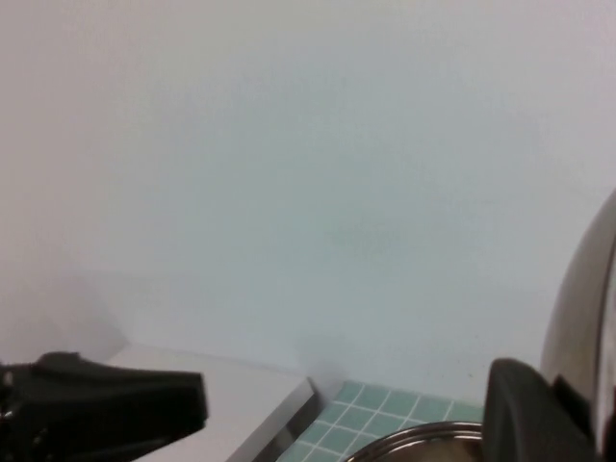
By my estimate, the spot at (335, 280) is 29.1 inches from the camera.
From the lens, the spot at (273, 77) is about 24.8 inches away.
Of the spot at (119, 425) and the spot at (16, 257), the one with the larger depth is the spot at (16, 257).
The distance between the camera and the spot at (492, 330) comes out to 24.6 inches.
The depth of the spot at (310, 323) is 32.3 inches.
The spot at (492, 330) and the spot at (335, 280) sit about 8.0 inches from each other.
In this image, the depth of the spot at (504, 374) is roughly 4.2 inches.
